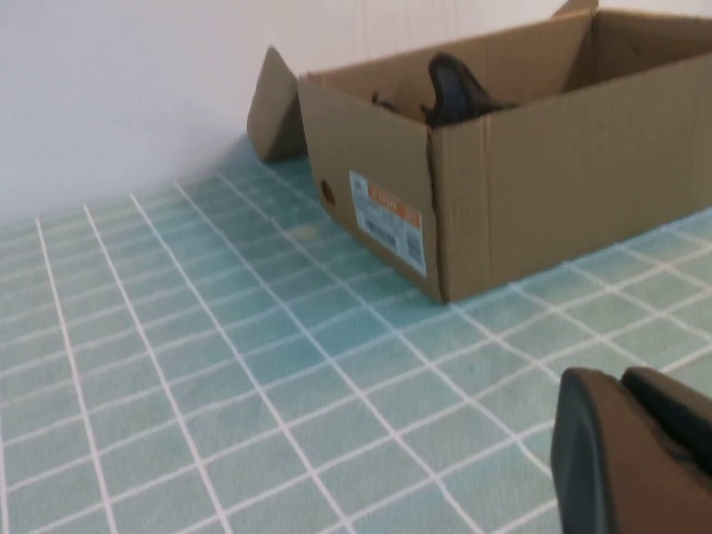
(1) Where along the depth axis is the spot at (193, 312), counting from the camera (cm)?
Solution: About 49.2 cm from the camera.
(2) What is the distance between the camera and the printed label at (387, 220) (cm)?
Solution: Close to 47.8 cm.
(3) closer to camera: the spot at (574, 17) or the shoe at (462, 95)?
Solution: The shoe at (462, 95), it seems.
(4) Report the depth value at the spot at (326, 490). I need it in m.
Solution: Roughly 0.324 m from the viewpoint.
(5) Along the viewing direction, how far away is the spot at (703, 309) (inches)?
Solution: That's 16.0 in.
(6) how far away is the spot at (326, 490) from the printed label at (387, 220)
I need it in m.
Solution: It's about 0.213 m.
